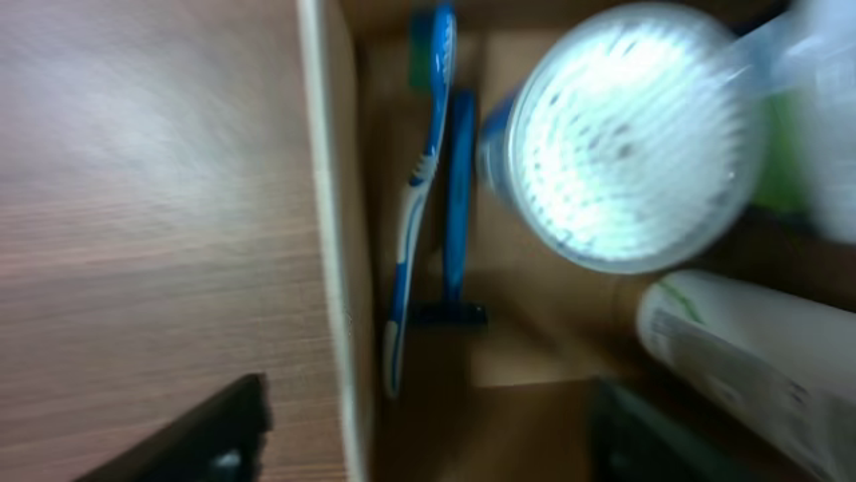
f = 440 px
Give the horizontal offset in the image from the fingertips to the blue-and-white toothbrush at (444, 32). Report lengths in inches.
Answer:
0.3 to the right
Point the gripper at the blue-and-white toothbrush at (444, 32): going by the camera picture, up or down?
Answer:
up
How deep is the blue-and-white toothbrush at (444, 32) relative to the fingertips, in the gripper's pointing direction (inches)? Just the number.
Answer:
6.2
